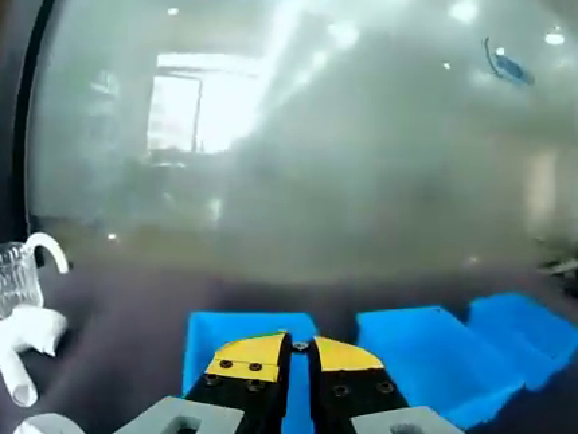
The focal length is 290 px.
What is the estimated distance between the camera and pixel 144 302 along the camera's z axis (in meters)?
0.35

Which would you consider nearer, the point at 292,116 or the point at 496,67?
the point at 292,116

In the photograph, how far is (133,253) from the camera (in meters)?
0.44

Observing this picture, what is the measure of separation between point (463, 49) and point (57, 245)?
87.1cm

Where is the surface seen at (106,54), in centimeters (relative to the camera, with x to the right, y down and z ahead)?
(-31.0, -27.2, 35.1)

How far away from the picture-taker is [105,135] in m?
0.38

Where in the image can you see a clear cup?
[7, 278]

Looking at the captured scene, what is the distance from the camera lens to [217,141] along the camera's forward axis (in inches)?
16.67

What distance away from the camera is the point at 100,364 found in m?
0.21

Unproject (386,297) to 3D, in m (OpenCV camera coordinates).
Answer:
(0.171, 0.143, 0.470)

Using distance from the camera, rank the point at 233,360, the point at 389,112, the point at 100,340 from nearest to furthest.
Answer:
the point at 233,360 < the point at 100,340 < the point at 389,112

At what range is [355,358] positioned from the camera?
8.7 cm

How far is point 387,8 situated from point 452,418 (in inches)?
24.23

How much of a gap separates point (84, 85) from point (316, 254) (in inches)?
20.16

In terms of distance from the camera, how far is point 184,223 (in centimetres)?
44.2

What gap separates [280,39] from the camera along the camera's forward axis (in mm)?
401

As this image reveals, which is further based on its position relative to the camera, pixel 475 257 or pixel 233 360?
pixel 475 257

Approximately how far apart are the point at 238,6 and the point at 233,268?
1.466ft
